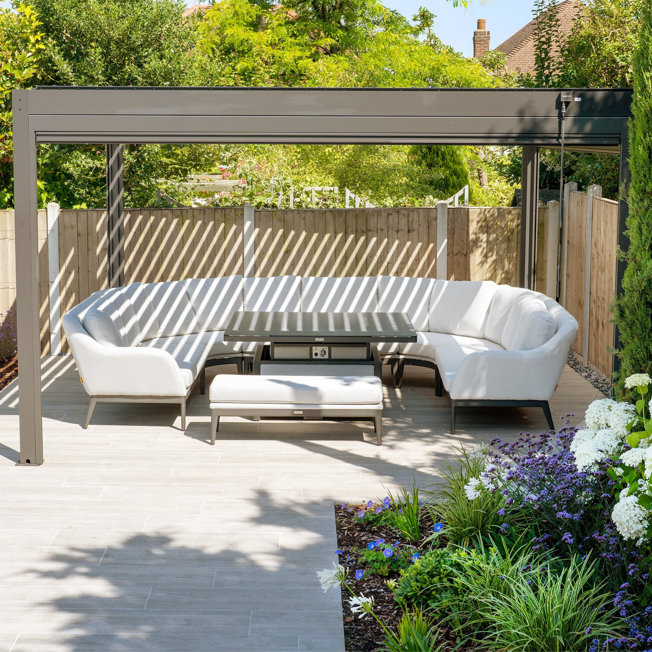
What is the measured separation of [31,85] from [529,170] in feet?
24.6

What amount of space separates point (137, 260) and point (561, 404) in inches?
210

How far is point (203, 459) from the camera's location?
19.6ft

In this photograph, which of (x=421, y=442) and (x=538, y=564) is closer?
(x=538, y=564)

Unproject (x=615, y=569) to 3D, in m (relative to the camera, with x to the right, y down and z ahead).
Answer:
(1.32, 1.11, 3.67)

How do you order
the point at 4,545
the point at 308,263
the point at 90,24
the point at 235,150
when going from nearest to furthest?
the point at 4,545 → the point at 308,263 → the point at 90,24 → the point at 235,150

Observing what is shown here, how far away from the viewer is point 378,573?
406cm

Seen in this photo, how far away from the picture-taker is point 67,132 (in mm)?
5641

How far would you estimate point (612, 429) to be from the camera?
3.87 m

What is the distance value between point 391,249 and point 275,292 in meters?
1.90

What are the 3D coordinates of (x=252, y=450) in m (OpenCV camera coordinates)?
(-0.57, 0.97, 6.19)

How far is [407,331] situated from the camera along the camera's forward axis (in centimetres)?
728

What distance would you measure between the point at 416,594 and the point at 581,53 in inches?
375

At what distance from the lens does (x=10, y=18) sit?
1048cm

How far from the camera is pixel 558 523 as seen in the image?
13.2 ft

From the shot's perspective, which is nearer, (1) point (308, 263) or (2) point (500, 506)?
(2) point (500, 506)

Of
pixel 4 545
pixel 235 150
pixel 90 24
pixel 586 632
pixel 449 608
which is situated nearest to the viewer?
pixel 586 632

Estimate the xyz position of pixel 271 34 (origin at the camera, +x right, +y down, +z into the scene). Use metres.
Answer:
(-1.29, -6.88, 18.92)

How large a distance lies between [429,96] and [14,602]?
163 inches

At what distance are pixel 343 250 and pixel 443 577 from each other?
264 inches

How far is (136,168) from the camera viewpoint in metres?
13.2

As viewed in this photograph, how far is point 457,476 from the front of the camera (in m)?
4.81
